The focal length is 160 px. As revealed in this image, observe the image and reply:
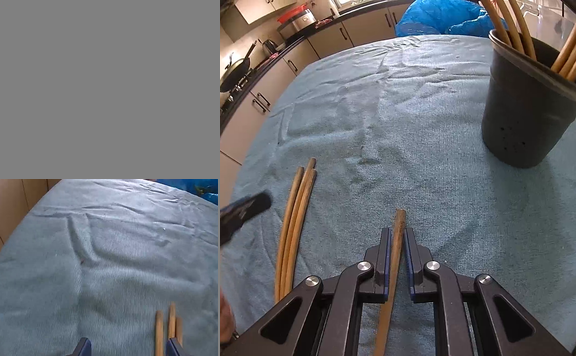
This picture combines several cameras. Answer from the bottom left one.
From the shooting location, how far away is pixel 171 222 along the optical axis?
0.871 ft

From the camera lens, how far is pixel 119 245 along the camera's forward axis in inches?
8.42

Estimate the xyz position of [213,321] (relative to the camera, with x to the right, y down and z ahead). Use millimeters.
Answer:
(130, 62, 155)

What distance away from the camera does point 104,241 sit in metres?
0.217

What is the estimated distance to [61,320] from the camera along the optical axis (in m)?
0.146

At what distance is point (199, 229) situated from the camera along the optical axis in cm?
26.9

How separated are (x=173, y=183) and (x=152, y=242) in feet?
1.580

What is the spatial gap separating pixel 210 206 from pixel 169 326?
0.388 meters

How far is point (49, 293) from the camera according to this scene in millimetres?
163

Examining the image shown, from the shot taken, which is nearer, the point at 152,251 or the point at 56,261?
the point at 56,261

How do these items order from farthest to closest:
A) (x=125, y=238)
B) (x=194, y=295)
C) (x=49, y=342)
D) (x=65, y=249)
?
(x=125, y=238) → (x=65, y=249) → (x=194, y=295) → (x=49, y=342)

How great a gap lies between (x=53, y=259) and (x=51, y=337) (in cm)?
9.7

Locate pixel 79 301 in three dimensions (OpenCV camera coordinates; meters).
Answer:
(-0.031, 0.035, 0.160)

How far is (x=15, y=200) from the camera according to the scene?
94.0 centimetres

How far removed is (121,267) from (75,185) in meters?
0.259

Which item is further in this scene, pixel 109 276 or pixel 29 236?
pixel 29 236

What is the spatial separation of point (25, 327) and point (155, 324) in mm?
137

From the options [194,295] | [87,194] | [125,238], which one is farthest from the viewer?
[87,194]

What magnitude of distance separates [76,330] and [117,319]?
0.043 m

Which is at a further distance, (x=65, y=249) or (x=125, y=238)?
(x=125, y=238)

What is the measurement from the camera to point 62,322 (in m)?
0.145

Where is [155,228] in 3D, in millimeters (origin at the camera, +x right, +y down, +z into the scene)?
(73, -66, 246)

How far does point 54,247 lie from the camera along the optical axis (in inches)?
8.05
